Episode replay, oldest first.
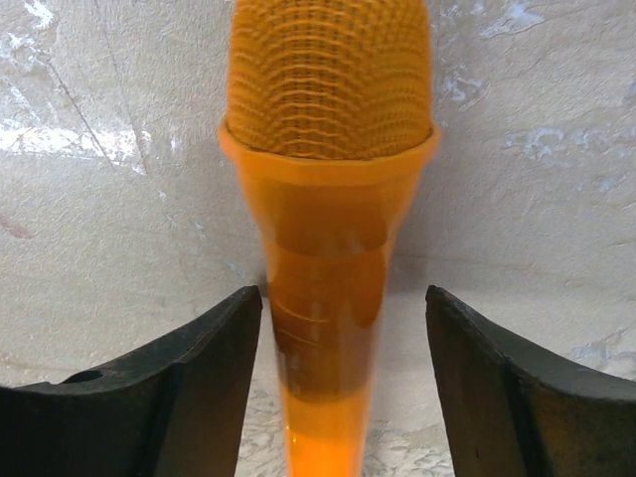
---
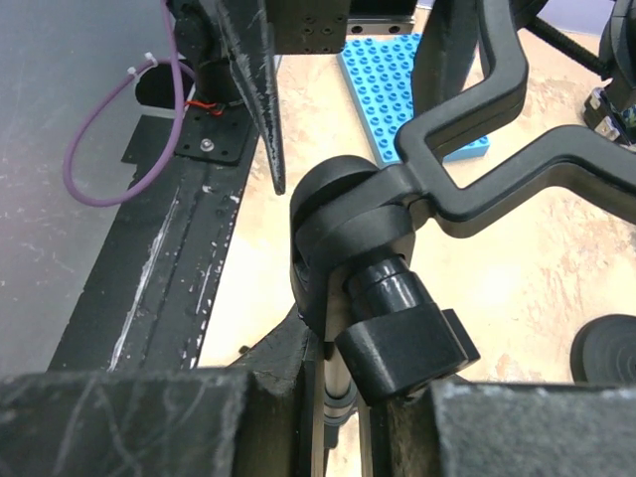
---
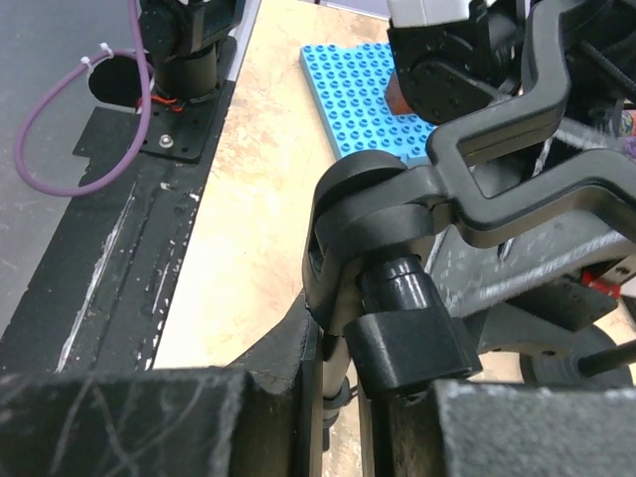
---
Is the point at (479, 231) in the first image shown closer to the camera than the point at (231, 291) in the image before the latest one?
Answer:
Yes
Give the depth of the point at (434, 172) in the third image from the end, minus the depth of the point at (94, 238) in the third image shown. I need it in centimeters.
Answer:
-25.9 centimetres
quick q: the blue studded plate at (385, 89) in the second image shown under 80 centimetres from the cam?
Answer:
Yes
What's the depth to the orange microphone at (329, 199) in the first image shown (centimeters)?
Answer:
9.3 centimetres
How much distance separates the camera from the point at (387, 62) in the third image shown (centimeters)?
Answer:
55.7 centimetres
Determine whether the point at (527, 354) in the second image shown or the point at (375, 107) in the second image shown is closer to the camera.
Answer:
The point at (527, 354) in the second image shown
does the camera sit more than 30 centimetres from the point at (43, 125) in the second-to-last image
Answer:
Yes
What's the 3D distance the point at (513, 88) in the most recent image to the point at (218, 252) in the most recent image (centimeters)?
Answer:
28.6 centimetres
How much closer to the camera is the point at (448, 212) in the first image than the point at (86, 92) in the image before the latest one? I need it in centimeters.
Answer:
35.2 centimetres
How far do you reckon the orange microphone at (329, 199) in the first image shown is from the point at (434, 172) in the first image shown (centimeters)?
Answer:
5.6 centimetres
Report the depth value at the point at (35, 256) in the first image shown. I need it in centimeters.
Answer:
15.1 centimetres
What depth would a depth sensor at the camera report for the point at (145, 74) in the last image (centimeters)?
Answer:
43.3 centimetres
